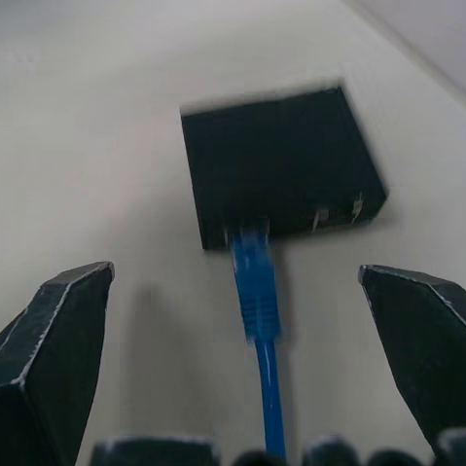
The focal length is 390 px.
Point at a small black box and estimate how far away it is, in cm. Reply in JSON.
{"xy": [285, 162], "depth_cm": 11.5}
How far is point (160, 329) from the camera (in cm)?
11.1
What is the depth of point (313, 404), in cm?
9.8
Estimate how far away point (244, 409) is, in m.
0.10
